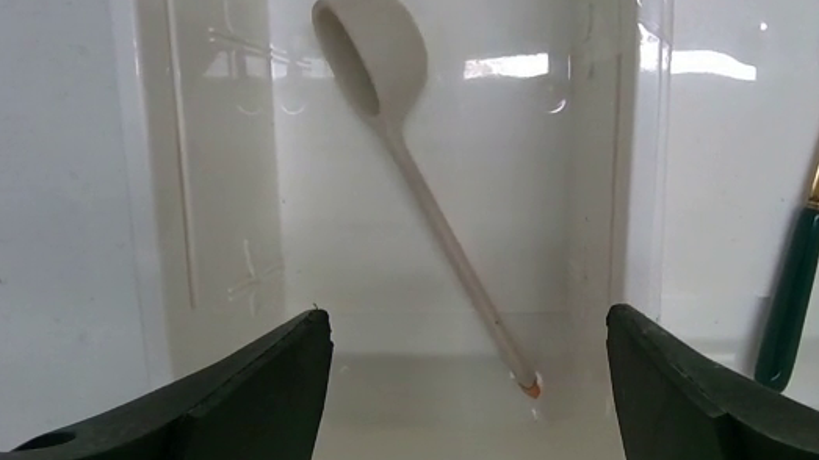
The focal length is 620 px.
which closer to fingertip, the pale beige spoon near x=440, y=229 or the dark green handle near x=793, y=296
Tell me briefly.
the pale beige spoon
